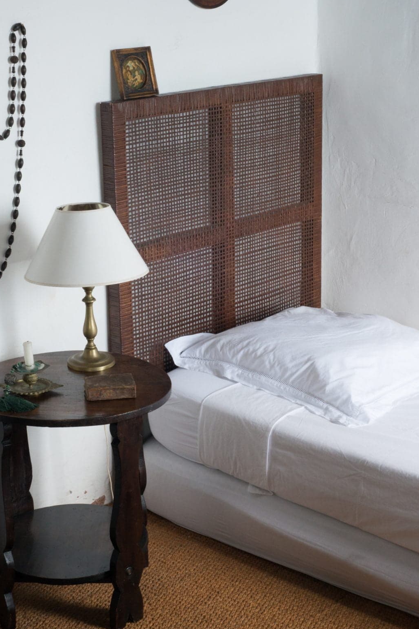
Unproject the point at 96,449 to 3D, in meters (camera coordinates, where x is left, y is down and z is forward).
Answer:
(0.37, 0.44, 2.77)

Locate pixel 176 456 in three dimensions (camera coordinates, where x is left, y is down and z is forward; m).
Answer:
(0.11, 0.45, 2.72)

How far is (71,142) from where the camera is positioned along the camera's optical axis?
2.50 m

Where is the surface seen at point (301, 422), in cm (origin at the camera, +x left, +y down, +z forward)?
(-26, 30, 244)

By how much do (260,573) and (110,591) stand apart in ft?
1.41

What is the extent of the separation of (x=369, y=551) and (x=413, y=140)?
1.50 m

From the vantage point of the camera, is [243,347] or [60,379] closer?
[60,379]

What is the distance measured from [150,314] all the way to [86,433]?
433 mm

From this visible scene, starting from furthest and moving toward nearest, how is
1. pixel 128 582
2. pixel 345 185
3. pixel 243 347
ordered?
pixel 345 185 → pixel 243 347 → pixel 128 582

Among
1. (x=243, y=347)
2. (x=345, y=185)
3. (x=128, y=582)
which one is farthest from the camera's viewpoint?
(x=345, y=185)

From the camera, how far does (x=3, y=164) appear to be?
7.75 feet

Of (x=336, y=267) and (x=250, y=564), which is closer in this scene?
(x=250, y=564)

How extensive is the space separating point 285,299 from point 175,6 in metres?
1.19

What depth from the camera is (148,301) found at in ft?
9.01

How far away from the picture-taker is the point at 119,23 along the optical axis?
100 inches

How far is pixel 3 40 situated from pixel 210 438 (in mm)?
1290

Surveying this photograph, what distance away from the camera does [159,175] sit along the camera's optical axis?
270cm

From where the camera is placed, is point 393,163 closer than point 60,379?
No

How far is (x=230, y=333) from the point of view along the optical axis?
2.85 m

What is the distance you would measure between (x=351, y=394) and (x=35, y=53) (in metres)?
1.32

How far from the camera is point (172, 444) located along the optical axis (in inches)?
107

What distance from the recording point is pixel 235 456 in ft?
8.27

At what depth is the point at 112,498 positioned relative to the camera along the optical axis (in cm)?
283
